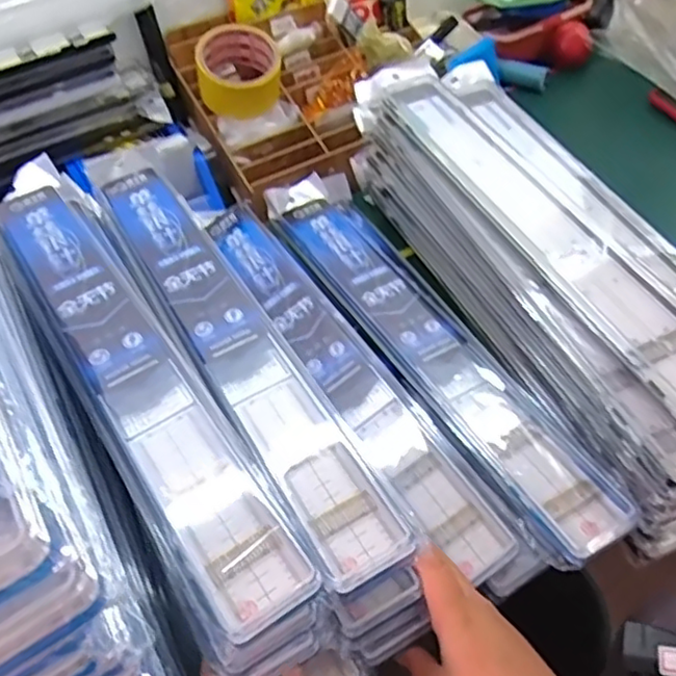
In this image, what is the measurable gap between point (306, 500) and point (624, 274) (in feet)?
0.888

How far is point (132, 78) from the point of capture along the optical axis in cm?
72.9

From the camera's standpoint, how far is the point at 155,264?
1.755 ft

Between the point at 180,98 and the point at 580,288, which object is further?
the point at 180,98

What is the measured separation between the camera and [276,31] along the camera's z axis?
77.6cm

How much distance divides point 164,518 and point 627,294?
1.102 feet

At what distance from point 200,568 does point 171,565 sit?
1.7 cm

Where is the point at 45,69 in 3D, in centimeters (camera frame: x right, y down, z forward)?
(-29.4, -27.0, 66.7)

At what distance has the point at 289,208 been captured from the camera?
715mm

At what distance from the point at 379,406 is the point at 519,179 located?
21.9cm

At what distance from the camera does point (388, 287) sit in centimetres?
59.8

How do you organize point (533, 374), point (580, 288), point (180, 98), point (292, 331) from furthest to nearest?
point (180, 98) → point (292, 331) → point (533, 374) → point (580, 288)

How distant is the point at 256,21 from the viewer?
0.762 m

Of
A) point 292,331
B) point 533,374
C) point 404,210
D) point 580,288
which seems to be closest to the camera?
point 580,288

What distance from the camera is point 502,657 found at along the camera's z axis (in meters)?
0.365

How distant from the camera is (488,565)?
0.449m

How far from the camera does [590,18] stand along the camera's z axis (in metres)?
0.884

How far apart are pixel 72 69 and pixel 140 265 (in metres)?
0.278

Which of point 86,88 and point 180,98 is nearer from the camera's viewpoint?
point 86,88

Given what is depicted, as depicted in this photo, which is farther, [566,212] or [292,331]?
[292,331]

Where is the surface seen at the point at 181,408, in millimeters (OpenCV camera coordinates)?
(-101, 45, 426)

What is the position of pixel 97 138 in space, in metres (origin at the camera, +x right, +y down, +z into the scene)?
(-0.261, -0.216, 0.720)

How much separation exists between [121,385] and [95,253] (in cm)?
14.5
